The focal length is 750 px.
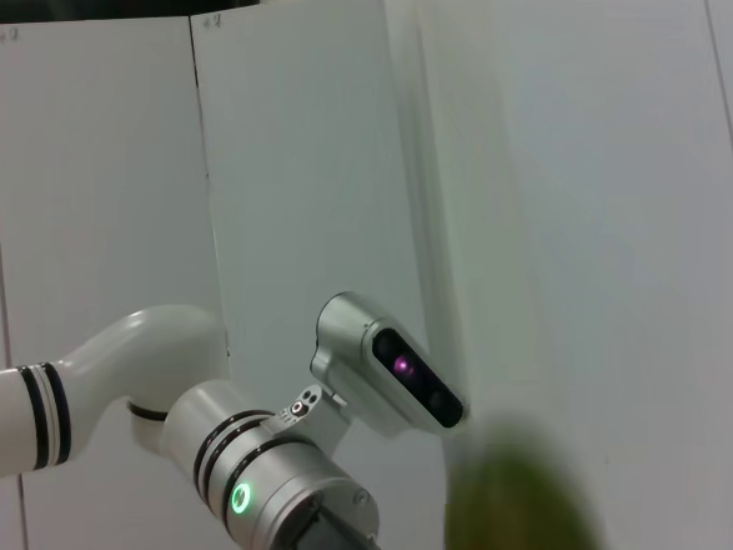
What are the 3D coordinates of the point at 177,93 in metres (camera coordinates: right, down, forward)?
(-0.360, -0.347, 1.460)

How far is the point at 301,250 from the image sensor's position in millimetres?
1437

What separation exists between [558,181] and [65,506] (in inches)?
42.06

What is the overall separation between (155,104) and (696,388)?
1.159 m

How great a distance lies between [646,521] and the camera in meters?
0.717

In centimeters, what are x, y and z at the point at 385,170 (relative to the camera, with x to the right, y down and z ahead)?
(3.6, -19.8, 143.8)

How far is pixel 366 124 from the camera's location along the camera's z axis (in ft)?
4.709

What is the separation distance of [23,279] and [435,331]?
0.775 m

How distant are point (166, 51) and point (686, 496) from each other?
47.66 inches

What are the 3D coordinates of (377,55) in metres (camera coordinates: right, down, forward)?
(0.021, -0.410, 1.425)

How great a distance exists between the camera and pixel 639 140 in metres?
0.636

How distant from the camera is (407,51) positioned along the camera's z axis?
139.9 cm

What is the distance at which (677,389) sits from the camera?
0.634 meters

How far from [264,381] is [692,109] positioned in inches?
39.81

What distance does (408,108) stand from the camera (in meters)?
1.450

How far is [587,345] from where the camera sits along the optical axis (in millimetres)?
790

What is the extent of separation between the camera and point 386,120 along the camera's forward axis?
1.435 meters

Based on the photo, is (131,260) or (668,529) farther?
(131,260)

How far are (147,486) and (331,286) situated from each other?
49.7cm

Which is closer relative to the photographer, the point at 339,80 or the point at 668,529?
the point at 668,529

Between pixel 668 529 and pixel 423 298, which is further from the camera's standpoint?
pixel 423 298
